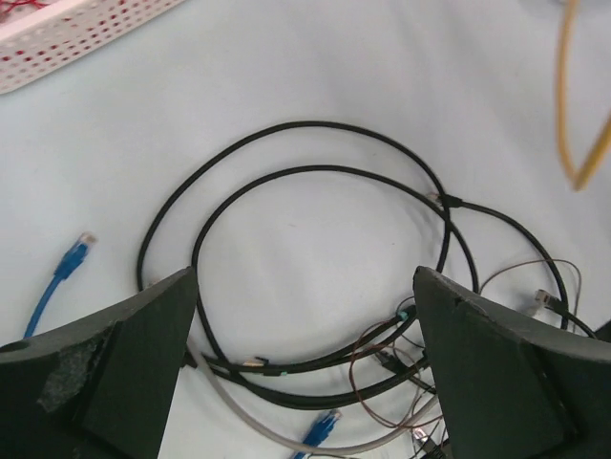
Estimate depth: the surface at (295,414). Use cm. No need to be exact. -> 34
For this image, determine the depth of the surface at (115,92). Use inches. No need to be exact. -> 14
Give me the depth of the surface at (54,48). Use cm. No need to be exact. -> 32
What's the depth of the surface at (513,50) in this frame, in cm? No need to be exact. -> 45
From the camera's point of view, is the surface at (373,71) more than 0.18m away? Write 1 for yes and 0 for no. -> 1
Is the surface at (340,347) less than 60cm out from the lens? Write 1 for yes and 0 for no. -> 1
